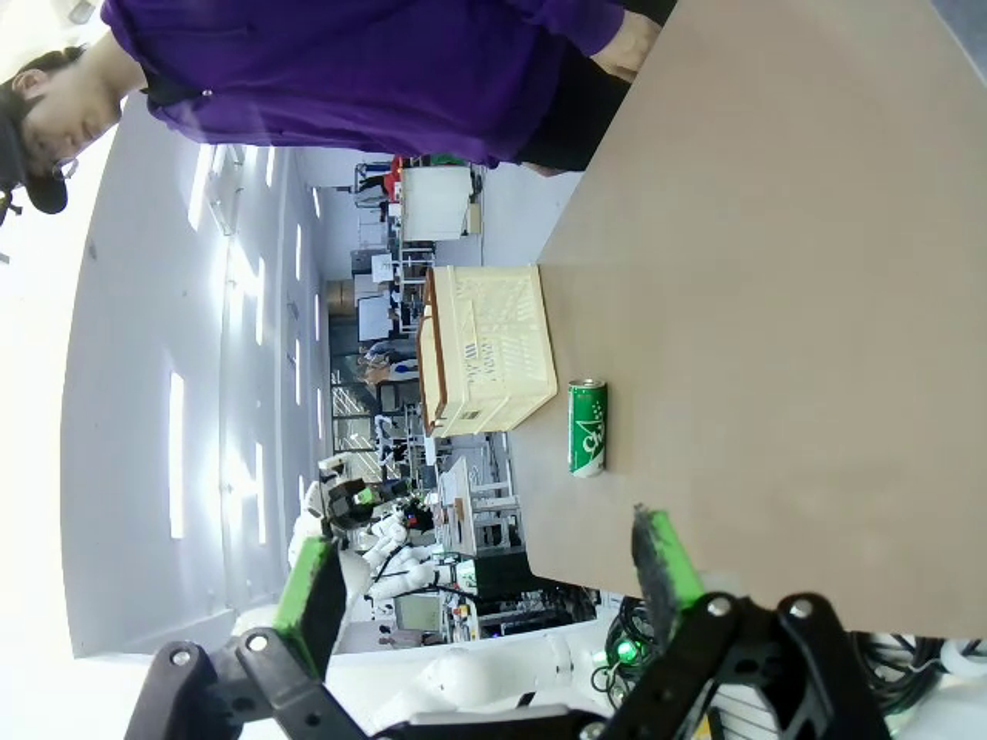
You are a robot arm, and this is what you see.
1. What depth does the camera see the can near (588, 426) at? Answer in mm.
772 mm, roughly.
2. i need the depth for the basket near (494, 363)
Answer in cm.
About 95.3 cm.
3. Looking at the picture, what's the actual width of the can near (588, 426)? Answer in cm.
Just about 5.5 cm.
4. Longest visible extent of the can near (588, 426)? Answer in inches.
Looks like 5.5 in.
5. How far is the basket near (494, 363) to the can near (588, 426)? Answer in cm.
24.3 cm
